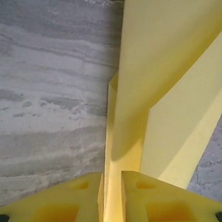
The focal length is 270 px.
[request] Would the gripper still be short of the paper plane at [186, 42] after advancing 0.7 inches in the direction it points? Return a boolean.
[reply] True
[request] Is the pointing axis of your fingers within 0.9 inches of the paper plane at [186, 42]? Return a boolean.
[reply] False
